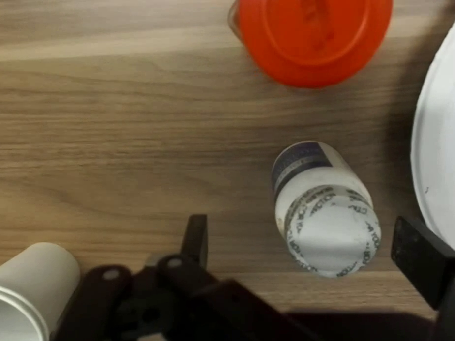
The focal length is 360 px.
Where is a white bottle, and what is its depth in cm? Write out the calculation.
Location: (327, 221)
Edges: (276, 224), (369, 193)
Apparent span = √((369 - 276)² + (224 - 193)²) = 98 px
Physical span ≈ 4.4 cm
Distance from the camera = focal length × physical span / apparent span = 360 × 4.4 / 98 = 16.2 cm
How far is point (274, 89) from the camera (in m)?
0.213
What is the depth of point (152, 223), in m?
0.248
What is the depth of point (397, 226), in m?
0.158
